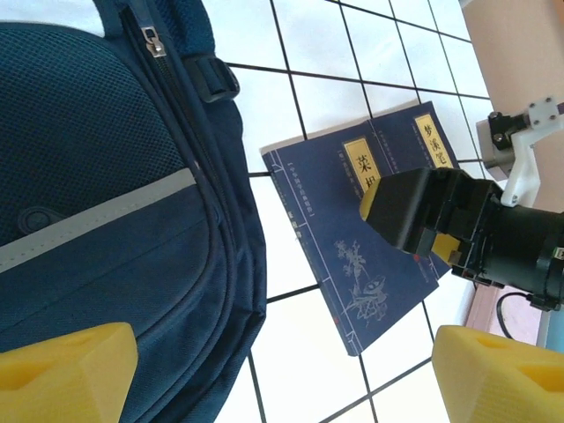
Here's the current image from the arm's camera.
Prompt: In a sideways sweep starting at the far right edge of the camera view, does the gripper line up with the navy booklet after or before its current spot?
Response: Before.

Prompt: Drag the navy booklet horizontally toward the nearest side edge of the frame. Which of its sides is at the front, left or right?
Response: Right.

